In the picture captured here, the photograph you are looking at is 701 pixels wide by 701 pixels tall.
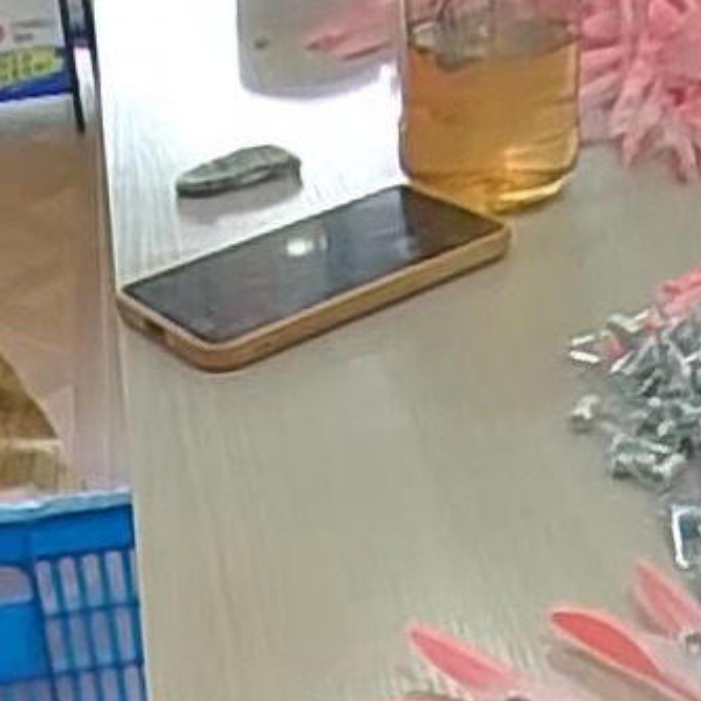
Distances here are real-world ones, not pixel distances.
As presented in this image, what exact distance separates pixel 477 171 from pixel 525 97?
0.043 m

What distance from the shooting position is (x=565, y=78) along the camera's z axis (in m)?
0.653

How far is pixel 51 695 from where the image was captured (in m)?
1.116

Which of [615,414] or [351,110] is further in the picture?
[351,110]

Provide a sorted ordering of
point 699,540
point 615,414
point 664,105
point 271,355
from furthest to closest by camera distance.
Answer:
point 664,105
point 271,355
point 615,414
point 699,540

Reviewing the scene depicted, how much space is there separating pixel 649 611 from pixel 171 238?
0.352 meters

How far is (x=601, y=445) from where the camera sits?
0.481m

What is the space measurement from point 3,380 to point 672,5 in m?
0.998

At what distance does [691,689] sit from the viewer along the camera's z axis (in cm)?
36.4

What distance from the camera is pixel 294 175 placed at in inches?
26.69

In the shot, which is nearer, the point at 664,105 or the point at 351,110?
the point at 664,105

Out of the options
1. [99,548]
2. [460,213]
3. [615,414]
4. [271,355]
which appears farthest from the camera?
[99,548]

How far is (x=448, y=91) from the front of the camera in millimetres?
639

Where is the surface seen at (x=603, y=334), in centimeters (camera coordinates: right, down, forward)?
(9.2, -0.5, 52.5)

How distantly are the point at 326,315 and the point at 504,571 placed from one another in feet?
0.445

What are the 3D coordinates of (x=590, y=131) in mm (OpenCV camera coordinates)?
(121, -110, 736)

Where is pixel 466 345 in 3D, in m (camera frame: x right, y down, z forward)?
(0.046, -0.002, 0.564)

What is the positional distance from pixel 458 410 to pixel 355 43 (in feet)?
1.345

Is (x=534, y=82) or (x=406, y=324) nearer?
(x=406, y=324)

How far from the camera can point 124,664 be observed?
112.3cm

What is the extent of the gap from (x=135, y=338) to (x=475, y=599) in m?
0.181

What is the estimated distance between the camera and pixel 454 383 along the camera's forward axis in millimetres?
548

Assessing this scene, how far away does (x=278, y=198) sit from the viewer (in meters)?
0.680
